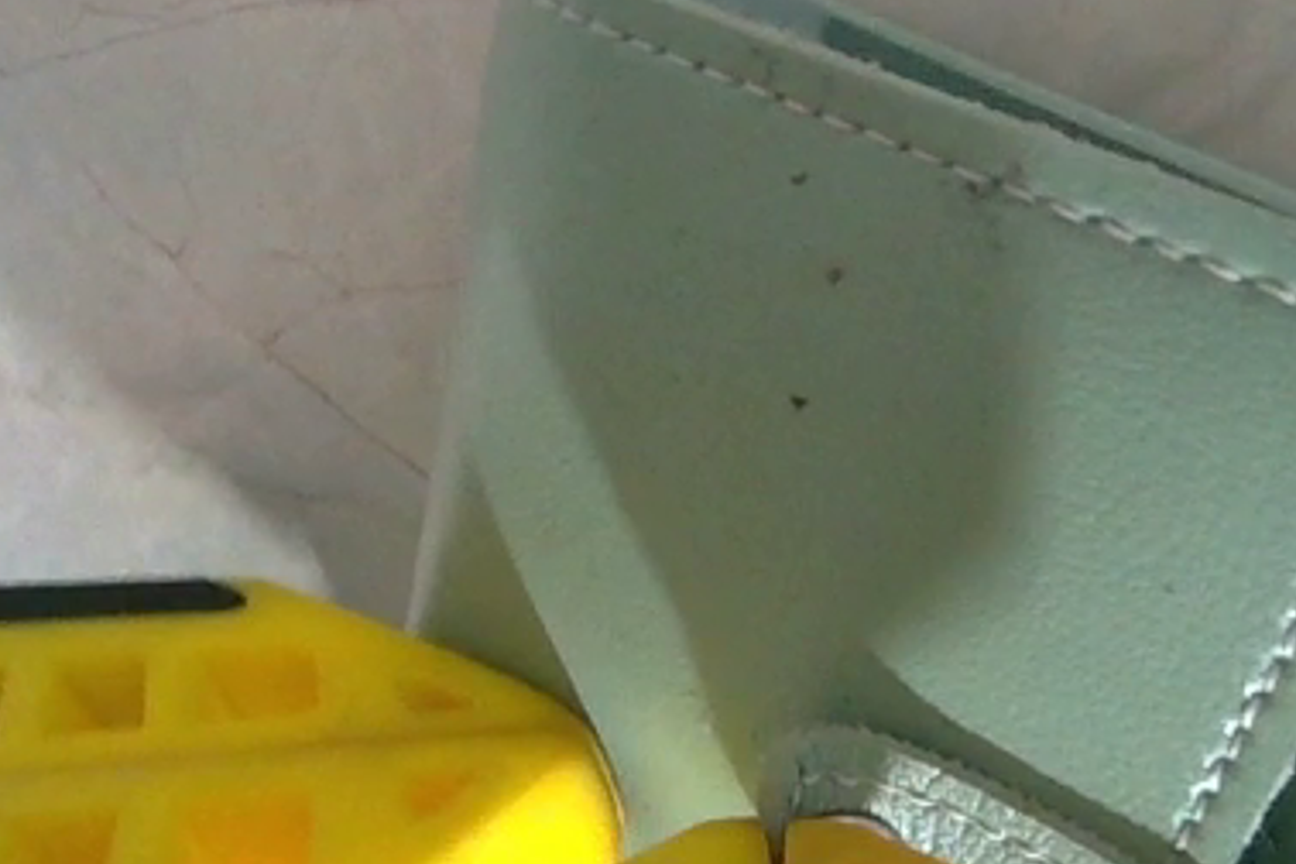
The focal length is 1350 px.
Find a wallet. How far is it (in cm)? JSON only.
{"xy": [954, 461], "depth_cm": 8.4}
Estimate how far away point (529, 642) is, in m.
0.111
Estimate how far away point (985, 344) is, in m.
0.081
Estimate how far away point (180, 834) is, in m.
0.098
